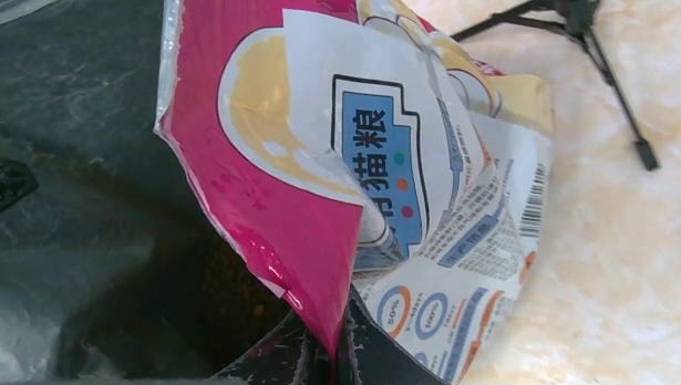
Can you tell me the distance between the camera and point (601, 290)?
322mm

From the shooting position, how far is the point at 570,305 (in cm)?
32.9

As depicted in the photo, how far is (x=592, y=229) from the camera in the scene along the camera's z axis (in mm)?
331

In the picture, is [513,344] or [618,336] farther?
[513,344]

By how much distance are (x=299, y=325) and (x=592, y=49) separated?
33.7 cm

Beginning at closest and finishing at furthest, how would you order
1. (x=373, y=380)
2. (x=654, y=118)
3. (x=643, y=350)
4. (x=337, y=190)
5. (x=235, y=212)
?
(x=373, y=380), (x=235, y=212), (x=337, y=190), (x=643, y=350), (x=654, y=118)

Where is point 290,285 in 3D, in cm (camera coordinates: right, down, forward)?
(-1.0, 1.9, 9.7)

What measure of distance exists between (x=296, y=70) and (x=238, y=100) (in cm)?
2.2

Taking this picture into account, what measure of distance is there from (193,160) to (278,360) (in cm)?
4.2

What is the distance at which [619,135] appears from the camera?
1.094 ft

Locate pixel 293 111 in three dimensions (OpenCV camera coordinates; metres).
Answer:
(-0.012, -0.020, 0.123)

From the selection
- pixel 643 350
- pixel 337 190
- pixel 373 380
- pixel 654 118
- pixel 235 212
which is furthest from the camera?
pixel 654 118

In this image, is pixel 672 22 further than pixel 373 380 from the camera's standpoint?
Yes

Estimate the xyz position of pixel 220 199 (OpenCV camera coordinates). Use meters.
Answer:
(-0.024, 0.002, 0.097)

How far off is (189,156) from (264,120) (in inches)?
0.95

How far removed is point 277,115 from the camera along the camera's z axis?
0.388ft

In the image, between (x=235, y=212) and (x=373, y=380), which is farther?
(x=235, y=212)

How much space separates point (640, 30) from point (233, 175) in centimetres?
35.1

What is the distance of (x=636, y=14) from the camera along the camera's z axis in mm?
342

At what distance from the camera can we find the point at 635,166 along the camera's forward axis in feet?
1.068

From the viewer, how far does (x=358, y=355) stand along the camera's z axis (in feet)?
0.284

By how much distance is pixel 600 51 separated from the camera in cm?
34.4

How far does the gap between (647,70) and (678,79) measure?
2.0 centimetres
